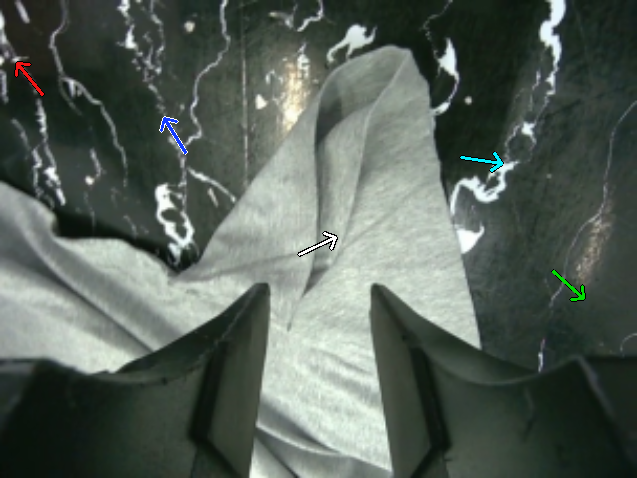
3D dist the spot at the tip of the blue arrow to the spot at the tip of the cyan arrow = 18 cm
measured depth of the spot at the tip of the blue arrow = 21 cm
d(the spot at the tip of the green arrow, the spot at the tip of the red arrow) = 34 cm
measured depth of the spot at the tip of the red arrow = 23 cm
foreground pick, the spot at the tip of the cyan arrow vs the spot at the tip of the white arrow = the spot at the tip of the cyan arrow
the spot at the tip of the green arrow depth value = 19 cm
